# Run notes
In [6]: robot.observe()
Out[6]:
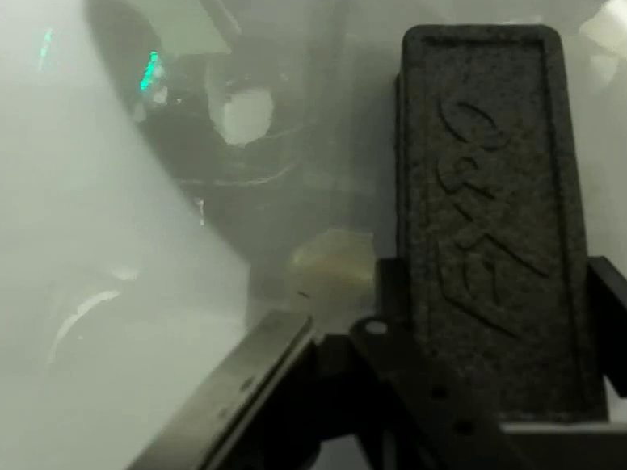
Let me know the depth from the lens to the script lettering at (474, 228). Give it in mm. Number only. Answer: 147
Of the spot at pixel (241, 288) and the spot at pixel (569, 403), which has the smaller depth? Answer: spot at pixel (569, 403)
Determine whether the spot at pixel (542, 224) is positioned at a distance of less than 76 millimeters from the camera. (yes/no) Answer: No.
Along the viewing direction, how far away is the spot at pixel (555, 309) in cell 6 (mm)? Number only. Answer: 138
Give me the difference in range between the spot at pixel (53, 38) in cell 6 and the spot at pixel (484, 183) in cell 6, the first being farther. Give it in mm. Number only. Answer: 66
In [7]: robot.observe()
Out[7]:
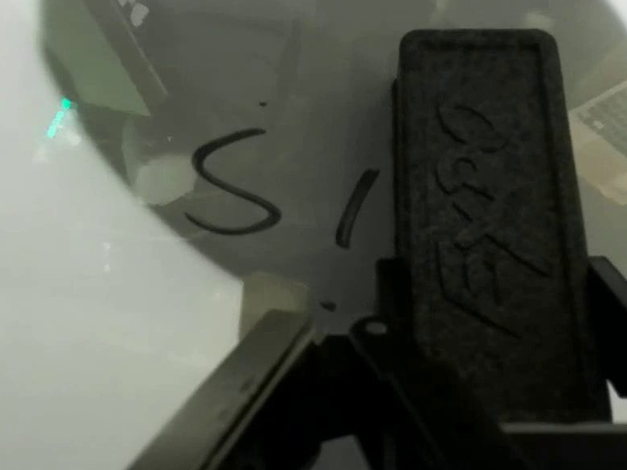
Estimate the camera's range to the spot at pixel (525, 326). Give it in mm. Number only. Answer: 140
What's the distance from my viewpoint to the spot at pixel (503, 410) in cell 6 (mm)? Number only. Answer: 131
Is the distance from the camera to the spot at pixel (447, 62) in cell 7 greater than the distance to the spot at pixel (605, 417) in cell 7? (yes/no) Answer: Yes.
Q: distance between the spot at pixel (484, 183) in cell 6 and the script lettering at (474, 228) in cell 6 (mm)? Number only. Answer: 13
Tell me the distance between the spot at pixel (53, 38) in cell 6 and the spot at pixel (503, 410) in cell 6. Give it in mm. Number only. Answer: 189
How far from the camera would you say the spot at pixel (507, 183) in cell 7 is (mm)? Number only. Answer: 155
